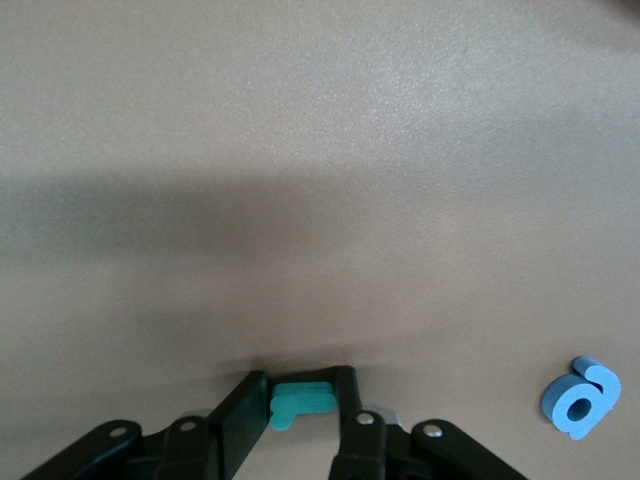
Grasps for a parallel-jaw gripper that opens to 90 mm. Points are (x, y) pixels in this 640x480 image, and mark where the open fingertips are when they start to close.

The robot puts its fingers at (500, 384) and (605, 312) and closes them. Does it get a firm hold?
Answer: No

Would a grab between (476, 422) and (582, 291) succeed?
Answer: No

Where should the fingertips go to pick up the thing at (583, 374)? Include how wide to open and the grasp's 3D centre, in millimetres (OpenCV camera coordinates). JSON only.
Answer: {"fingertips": [[543, 365], [607, 421]], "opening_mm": 46, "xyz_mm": [111, 66, 169]}

